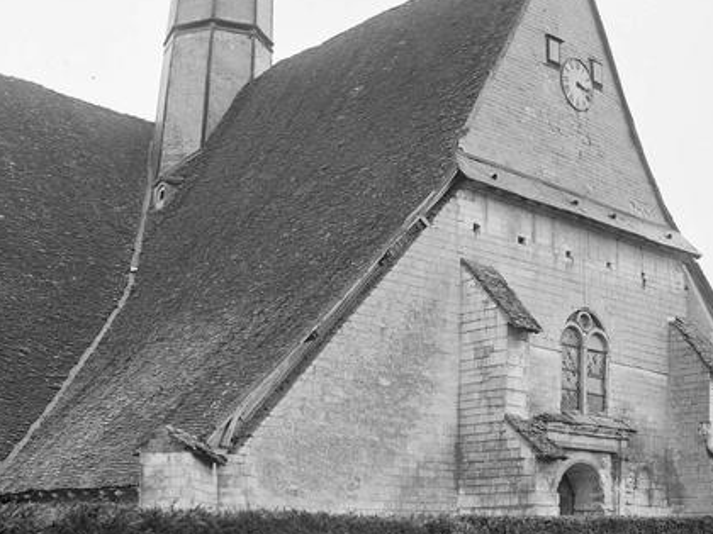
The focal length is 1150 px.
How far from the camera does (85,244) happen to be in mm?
23965

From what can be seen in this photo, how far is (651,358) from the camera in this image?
2117 centimetres

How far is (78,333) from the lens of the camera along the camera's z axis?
21738mm

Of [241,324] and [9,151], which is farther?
[9,151]

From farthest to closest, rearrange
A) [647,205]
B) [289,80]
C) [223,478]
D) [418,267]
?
1. [289,80]
2. [647,205]
3. [418,267]
4. [223,478]

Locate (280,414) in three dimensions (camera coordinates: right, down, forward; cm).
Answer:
(-100, 196, 1520)

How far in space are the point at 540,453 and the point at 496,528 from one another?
2.65 m

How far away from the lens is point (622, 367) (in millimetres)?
20531

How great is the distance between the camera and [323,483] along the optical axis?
15.5 m

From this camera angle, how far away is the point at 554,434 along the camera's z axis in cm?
1790

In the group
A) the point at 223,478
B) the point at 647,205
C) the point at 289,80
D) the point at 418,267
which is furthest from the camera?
the point at 289,80

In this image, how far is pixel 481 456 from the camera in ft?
56.0

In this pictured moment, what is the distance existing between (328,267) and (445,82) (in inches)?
189

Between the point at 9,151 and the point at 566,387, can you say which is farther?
the point at 9,151

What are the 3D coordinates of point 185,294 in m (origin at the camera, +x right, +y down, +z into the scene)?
(-3.04, 0.48, 20.38)

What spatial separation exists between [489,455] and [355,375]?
2493 mm

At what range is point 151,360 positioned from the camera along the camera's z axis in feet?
61.4

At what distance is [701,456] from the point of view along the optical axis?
67.8 feet

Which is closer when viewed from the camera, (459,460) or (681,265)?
(459,460)

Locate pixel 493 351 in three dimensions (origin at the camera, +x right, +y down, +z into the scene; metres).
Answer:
(2.03, 1.27, 17.31)

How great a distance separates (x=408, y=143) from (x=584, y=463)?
19.7 feet

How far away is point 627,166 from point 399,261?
6837 mm

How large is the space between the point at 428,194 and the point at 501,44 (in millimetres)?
3787
